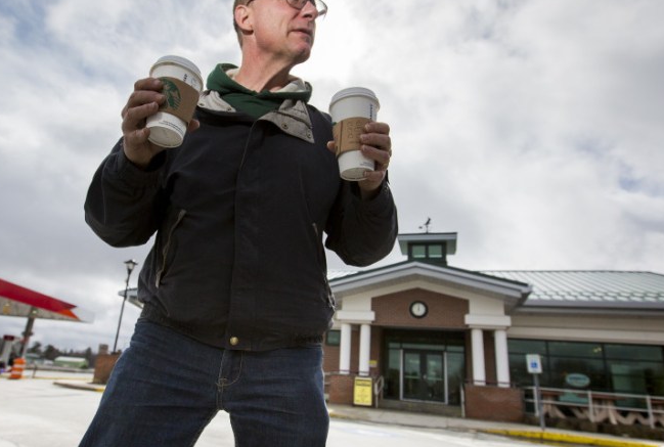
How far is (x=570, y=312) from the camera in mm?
17885

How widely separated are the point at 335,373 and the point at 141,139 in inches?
712

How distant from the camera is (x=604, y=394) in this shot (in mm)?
15851

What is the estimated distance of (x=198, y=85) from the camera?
147 centimetres

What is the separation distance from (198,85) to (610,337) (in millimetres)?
20545

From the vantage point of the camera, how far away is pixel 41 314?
25.2 metres

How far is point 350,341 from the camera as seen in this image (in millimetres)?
19593

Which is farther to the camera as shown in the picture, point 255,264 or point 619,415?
point 619,415

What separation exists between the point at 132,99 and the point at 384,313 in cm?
1845

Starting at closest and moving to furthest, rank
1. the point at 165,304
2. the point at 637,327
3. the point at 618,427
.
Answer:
1. the point at 165,304
2. the point at 618,427
3. the point at 637,327

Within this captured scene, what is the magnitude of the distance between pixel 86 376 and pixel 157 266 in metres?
31.2

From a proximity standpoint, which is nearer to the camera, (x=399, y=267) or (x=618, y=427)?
(x=618, y=427)

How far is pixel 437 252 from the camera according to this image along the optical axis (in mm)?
22515

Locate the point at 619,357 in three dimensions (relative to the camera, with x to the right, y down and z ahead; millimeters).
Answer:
(11463, 5343, 17427)

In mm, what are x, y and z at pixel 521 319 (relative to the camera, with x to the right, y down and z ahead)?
(8221, 4177, 18851)

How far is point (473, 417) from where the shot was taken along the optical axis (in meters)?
15.7

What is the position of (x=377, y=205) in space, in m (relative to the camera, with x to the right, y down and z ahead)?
(0.17, -0.07, 1.60)

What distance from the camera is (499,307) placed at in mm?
17612

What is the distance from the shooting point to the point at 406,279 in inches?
751

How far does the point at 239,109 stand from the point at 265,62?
0.32 meters

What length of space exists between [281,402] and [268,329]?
0.76 ft

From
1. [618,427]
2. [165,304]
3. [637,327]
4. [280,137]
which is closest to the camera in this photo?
[165,304]
